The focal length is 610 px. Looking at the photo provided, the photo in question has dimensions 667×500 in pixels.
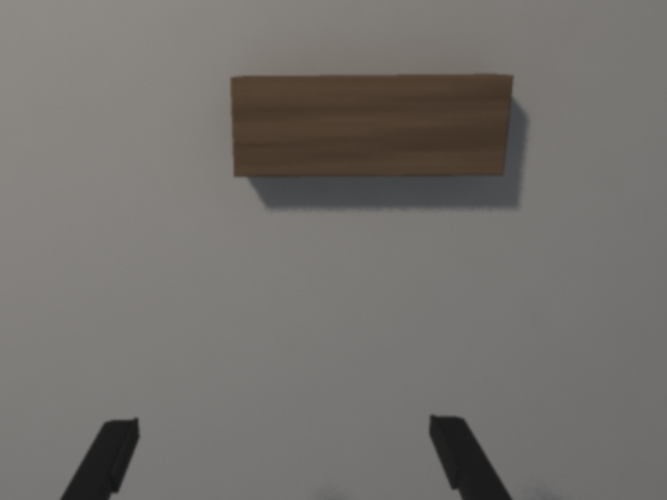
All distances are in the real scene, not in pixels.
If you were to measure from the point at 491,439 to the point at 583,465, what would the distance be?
0.134 ft

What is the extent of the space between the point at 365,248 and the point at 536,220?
0.06 m

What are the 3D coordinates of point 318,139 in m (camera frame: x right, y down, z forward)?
(-0.005, -0.035, 0.194)

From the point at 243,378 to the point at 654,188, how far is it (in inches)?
6.57

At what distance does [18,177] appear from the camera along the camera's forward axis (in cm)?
21.2

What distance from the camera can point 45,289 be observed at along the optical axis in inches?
8.88

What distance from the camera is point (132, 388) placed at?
9.44 inches

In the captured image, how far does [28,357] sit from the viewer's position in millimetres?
234

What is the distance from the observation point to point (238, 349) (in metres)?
0.24

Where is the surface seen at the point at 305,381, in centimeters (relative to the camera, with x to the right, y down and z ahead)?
(-1.1, 5.2, 24.2)

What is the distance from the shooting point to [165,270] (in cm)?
22.6

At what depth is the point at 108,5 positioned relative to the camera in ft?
0.65

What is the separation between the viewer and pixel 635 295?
23.8cm
